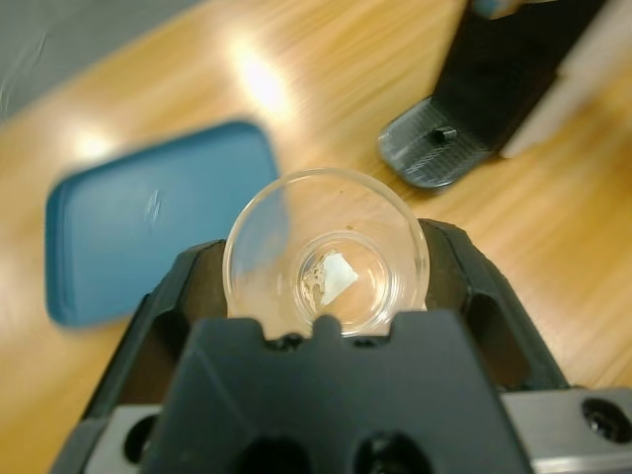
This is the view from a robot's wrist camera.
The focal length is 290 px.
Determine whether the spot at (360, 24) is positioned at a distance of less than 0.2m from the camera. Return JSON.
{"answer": false}

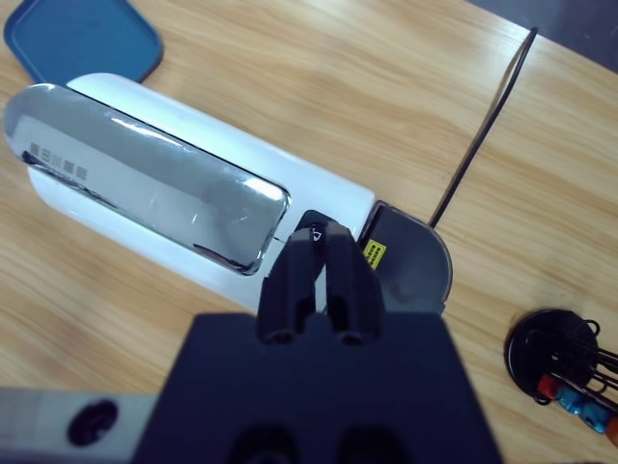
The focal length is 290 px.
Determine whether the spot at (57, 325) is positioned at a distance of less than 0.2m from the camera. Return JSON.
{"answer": false}

